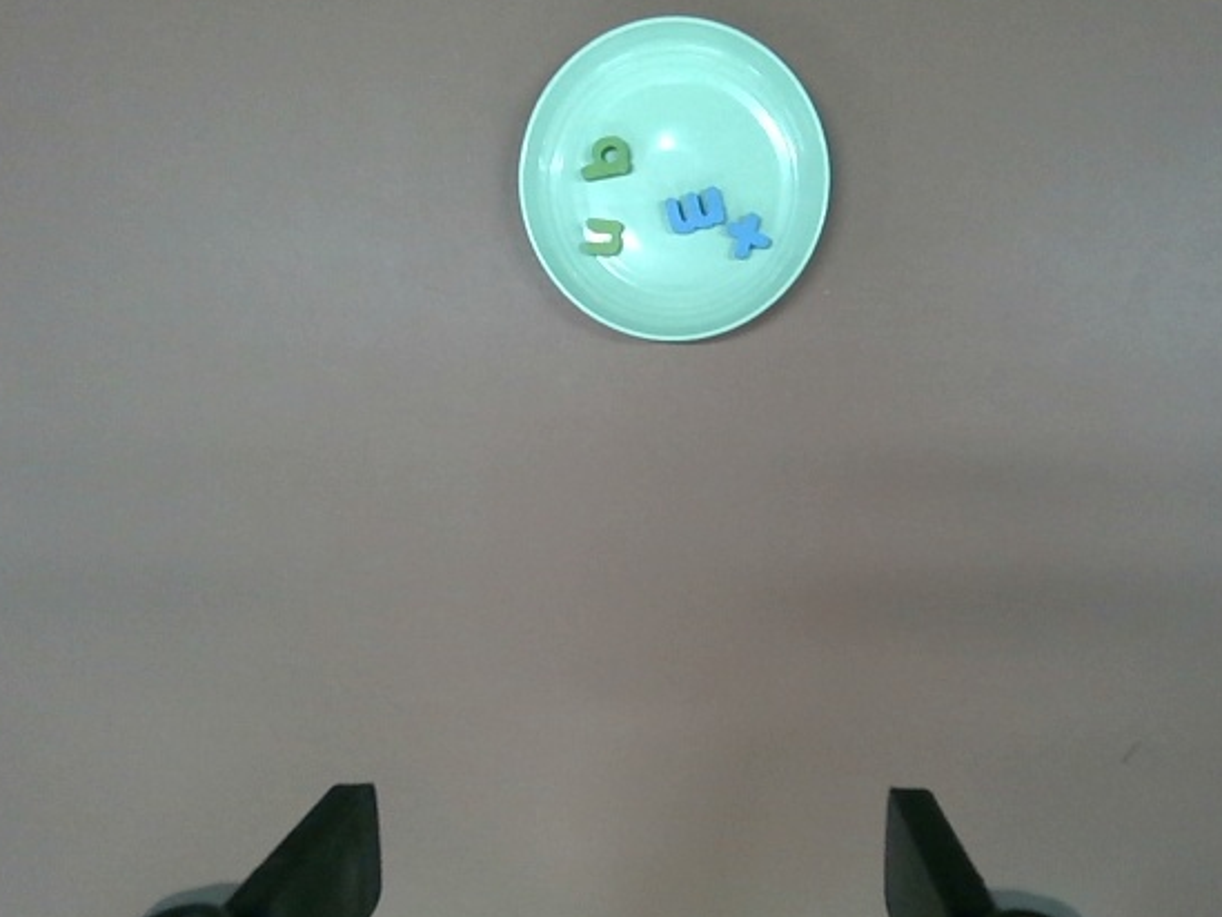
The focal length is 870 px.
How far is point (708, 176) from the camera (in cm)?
57.0
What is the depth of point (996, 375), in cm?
59.3
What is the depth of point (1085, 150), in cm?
56.5
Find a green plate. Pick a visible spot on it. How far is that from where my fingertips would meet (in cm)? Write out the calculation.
Where the fingertips would meet: pixel (631, 836), depth ≈ 16.4 cm
Green plate: pixel (711, 112), depth ≈ 56.2 cm
Forward = object depth - fingertip depth = 56.2 - 16.4 = 39.8 cm
Right of the fingertips ≈ 2.7 cm
Down from the fingertips ≈ -32.2 cm
Total distance = sqrt(forward^2 + right^2 + down^2) = sqrt(39.8^2 + 2.7^2 + (-32.2)^2) = 51.3 cm
